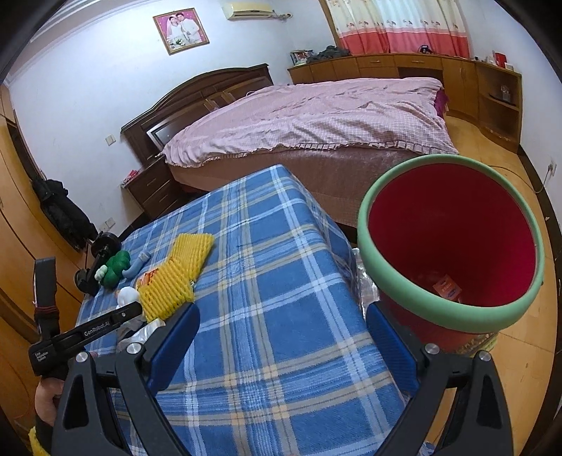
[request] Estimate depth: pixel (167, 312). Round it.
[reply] about 9in
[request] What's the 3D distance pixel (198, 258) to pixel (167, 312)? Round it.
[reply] about 3in
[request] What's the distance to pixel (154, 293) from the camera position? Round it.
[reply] about 9in
